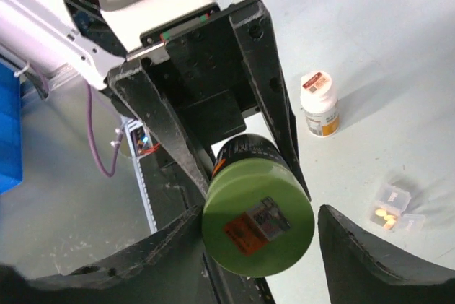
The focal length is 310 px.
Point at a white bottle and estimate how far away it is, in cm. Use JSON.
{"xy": [319, 101], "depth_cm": 40.1}
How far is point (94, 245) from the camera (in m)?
0.52
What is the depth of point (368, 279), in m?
0.08
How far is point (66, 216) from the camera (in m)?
0.56
